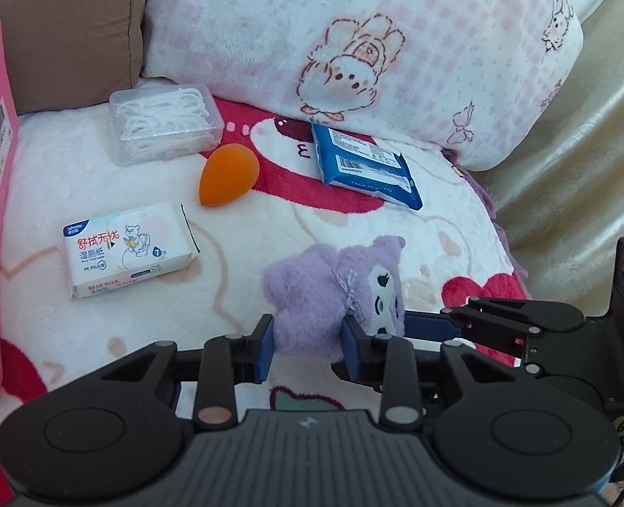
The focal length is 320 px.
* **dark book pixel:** Can't see any dark book
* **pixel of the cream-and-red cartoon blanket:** x=226, y=284
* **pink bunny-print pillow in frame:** Yes
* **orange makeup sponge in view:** Yes
